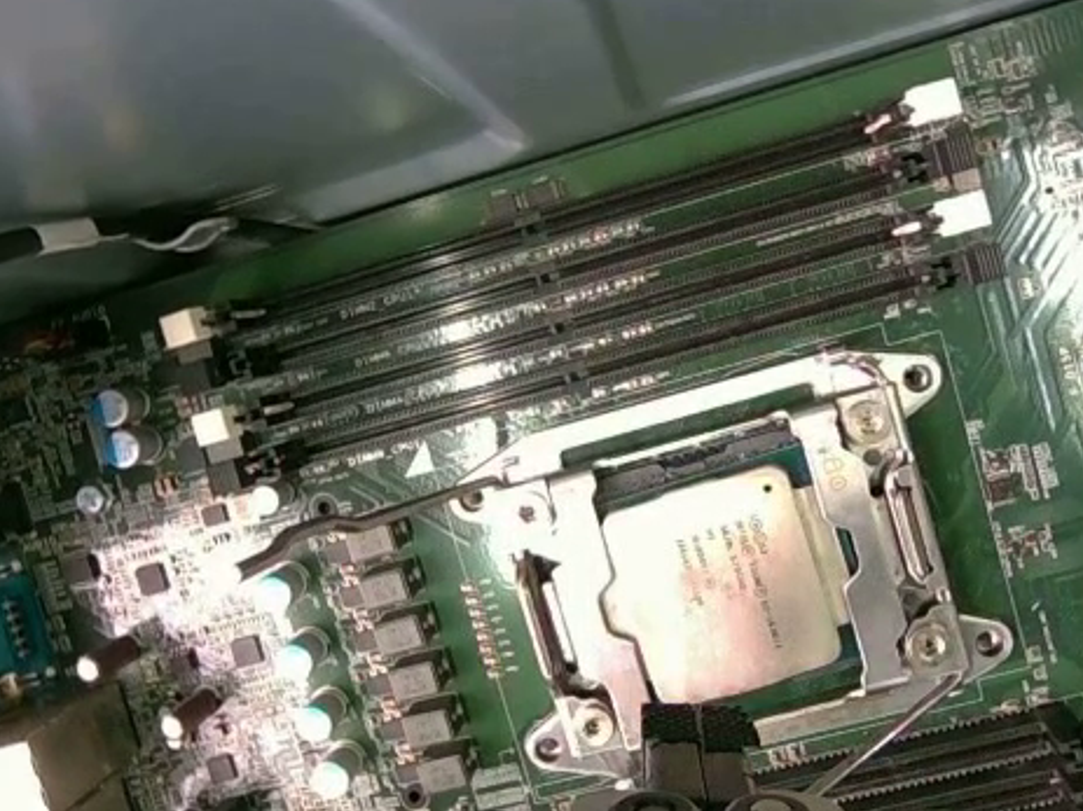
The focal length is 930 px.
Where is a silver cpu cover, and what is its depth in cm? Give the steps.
Location: (670, 585)
Edge pixels: (530, 620), (930, 515)
Size in pixels = √((930 - 530)² + (620 - 515)²) = 414 px
Real size ≈ 8.3 cm
Distance = focal length · real size / size in pixels = 930 · 8.3 / 414 = 18.6 cm
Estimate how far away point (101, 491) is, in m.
0.20
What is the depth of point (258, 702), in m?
0.20
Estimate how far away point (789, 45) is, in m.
0.16
